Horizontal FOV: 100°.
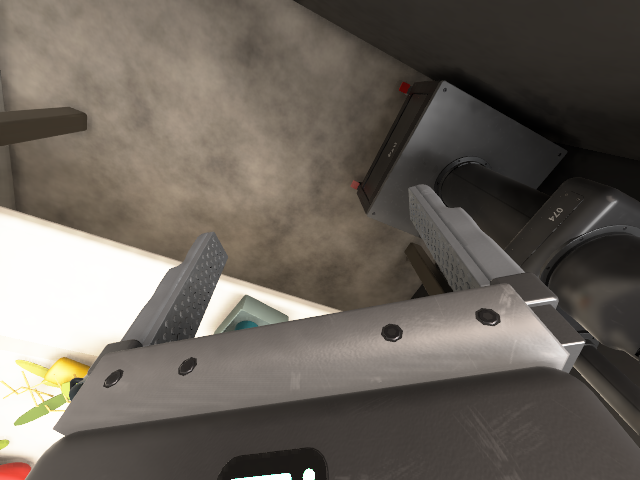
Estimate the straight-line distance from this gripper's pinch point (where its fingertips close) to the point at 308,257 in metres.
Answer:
1.246

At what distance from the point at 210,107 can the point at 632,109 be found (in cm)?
117.9

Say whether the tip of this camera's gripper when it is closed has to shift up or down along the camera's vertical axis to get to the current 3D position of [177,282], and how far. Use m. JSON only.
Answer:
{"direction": "down", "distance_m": 0.028}

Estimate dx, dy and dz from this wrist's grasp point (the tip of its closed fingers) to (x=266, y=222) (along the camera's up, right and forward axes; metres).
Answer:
(0.075, -0.252, 1.135)

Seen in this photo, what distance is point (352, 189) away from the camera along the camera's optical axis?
1222 mm

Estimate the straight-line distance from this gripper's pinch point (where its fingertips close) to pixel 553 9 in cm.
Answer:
47.5

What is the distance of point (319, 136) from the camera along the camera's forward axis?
1.106 m

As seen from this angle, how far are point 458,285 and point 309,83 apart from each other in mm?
1101

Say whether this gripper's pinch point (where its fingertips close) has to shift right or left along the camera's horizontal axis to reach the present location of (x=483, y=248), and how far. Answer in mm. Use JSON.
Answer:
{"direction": "right", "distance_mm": 61}

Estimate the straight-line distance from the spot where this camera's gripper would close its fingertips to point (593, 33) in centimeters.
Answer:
50.5

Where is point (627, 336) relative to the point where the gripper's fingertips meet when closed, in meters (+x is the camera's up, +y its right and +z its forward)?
(-0.140, 0.423, 0.210)

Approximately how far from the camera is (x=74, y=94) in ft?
3.297

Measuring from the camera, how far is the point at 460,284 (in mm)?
95

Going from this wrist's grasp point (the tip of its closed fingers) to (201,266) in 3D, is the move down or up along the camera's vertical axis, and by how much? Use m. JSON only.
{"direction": "down", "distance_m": 0.022}

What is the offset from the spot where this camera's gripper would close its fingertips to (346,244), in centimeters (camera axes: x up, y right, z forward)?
(-3.2, 14.0, 121.0)

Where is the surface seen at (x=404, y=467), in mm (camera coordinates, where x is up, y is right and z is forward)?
(-35, 13, 41)

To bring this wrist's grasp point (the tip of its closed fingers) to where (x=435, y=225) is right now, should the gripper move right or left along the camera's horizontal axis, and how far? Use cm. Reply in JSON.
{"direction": "right", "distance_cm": 5.3}

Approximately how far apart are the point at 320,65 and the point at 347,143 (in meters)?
0.297

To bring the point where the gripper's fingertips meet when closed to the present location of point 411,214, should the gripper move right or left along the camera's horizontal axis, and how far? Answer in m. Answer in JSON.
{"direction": "right", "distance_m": 0.054}

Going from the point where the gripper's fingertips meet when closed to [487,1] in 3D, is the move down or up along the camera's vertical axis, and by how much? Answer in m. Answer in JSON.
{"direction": "up", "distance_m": 0.351}
